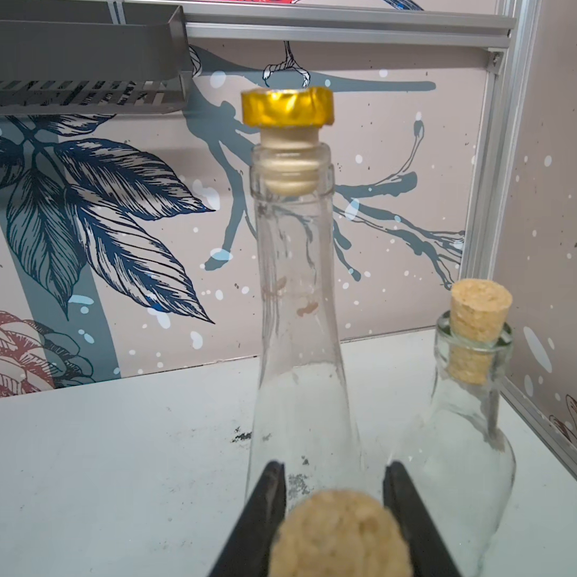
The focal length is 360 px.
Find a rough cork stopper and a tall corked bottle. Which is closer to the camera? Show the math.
Rough cork stopper: pixel (339, 553), depth ≈ 6.4 cm
Tall corked bottle: pixel (303, 427), depth ≈ 14.8 cm
Depths: 6.4 < 14.8
Closer to the camera: rough cork stopper
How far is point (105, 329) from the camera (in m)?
0.51
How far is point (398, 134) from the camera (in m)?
0.51
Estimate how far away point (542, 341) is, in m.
0.49
